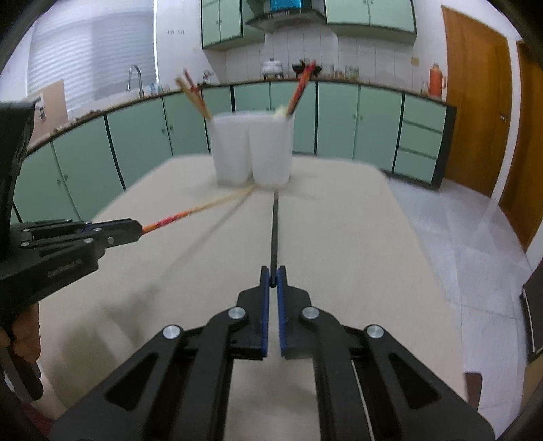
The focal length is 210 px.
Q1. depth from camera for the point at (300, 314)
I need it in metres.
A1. 0.080 metres.

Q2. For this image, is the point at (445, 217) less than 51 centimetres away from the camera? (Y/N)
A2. N.

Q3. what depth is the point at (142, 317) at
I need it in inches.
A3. 6.2 inches.

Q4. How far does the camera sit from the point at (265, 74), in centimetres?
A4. 177.4 centimetres.

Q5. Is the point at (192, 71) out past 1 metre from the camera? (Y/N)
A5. Y.

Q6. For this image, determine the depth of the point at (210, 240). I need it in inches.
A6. 9.9 inches.

